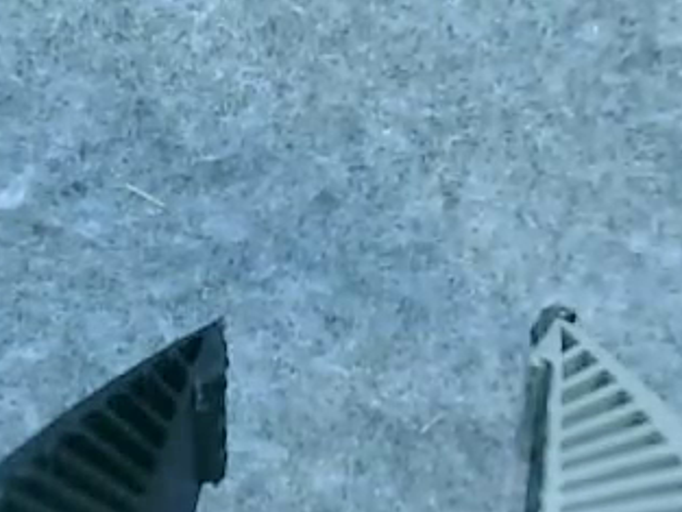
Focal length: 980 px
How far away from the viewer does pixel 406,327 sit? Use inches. roughly 5.7 inches
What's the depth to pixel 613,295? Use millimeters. roughly 143 millimeters
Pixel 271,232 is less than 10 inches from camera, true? yes
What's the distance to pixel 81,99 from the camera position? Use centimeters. roughly 14.4 centimeters
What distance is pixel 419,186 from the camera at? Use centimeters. roughly 14.3 centimeters
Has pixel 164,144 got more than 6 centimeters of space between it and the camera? yes
